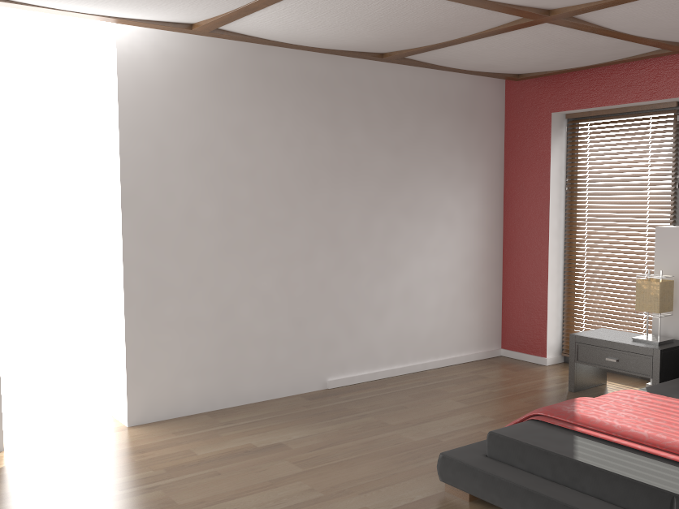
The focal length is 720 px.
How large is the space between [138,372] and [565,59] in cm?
344

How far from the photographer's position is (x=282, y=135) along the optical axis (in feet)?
16.3

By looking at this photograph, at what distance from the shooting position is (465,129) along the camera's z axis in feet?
19.7

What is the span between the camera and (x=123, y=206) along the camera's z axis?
4.36 m

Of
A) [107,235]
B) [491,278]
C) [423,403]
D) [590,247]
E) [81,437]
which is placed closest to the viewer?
[81,437]

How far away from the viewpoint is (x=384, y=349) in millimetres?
5635

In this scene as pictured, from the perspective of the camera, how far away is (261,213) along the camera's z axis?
4925mm

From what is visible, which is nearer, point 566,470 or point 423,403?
point 566,470

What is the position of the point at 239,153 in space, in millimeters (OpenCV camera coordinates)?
(-664, -672, 4795)

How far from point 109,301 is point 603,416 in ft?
9.92

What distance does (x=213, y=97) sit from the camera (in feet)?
15.3

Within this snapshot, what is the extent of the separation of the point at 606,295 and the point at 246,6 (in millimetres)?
3694

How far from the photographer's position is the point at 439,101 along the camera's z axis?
5.82m

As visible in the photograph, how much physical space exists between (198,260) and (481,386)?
2.30m

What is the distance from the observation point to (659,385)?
4170 mm

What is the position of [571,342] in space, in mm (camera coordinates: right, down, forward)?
(1677, 634, 5171)

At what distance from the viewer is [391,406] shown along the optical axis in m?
4.86

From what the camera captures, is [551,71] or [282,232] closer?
[282,232]

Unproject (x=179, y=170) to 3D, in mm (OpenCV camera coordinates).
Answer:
(-1004, -526, 4560)

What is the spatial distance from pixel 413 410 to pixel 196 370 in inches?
57.3

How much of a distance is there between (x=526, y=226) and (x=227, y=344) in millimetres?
2824

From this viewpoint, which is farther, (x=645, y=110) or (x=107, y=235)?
(x=645, y=110)

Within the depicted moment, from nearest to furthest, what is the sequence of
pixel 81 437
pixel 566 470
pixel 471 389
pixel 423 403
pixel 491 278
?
pixel 566 470 → pixel 81 437 → pixel 423 403 → pixel 471 389 → pixel 491 278
